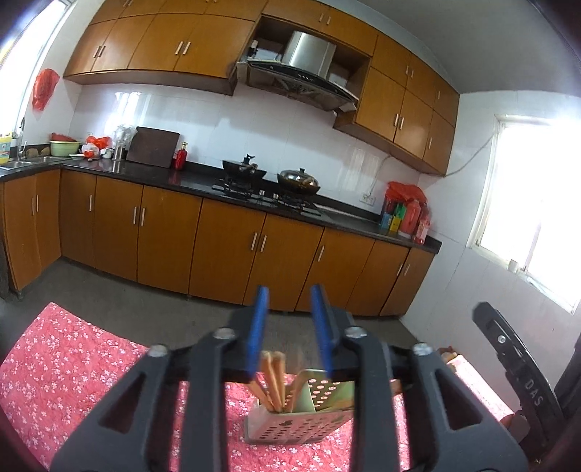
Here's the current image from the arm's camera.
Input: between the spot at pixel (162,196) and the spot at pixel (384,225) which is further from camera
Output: spot at pixel (384,225)
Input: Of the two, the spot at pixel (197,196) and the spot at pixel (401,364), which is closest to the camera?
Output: spot at pixel (401,364)
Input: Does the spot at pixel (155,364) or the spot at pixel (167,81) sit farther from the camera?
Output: spot at pixel (167,81)
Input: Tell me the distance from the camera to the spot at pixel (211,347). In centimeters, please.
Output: 6.7
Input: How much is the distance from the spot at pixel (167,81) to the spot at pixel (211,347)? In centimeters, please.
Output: 190.5
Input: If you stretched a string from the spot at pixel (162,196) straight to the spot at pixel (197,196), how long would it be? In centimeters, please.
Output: 21.0
